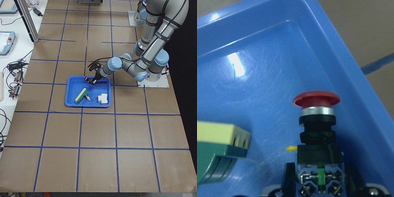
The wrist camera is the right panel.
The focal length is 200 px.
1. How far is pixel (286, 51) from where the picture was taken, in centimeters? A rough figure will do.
24 centimeters
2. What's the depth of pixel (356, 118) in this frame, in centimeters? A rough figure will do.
19 centimeters
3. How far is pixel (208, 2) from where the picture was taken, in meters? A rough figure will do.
0.27 meters
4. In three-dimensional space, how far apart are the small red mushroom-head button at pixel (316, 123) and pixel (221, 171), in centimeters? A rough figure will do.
9 centimeters
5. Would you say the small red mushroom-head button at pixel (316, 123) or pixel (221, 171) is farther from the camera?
pixel (221, 171)
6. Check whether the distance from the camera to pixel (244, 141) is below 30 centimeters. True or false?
true
